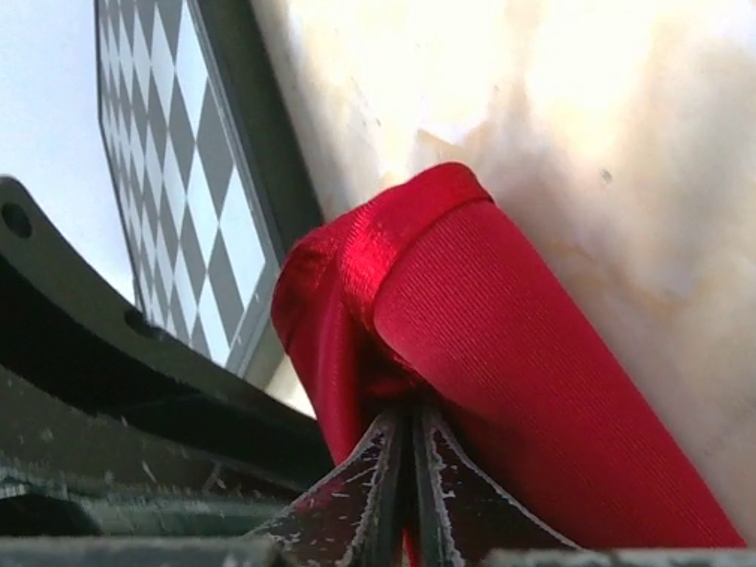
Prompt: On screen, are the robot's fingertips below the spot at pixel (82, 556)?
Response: no

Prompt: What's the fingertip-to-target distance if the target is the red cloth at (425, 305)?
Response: 4.7 centimeters

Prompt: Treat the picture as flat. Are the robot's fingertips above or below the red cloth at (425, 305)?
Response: below

